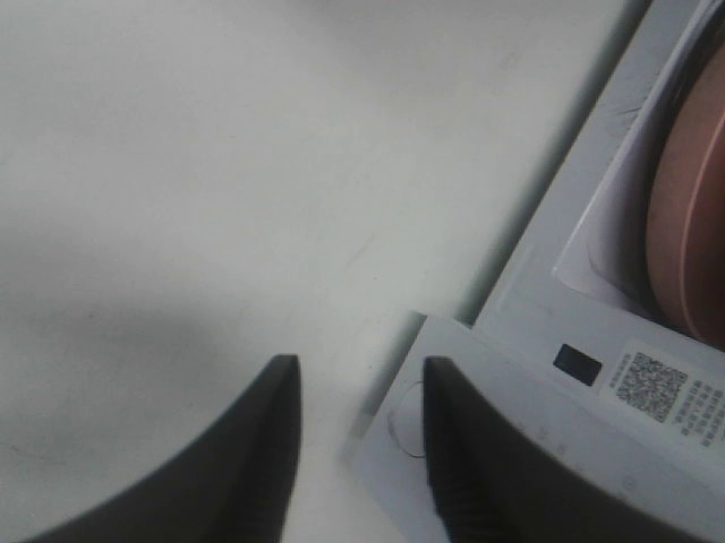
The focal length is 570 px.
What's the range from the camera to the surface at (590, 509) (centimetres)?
Approximately 6.7 centimetres
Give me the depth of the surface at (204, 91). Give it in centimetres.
Approximately 21.9 centimetres
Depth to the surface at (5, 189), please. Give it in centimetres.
Approximately 19.6 centimetres
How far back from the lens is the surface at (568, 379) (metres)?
Approximately 0.236 metres
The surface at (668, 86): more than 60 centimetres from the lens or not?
No
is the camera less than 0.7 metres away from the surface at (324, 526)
Yes
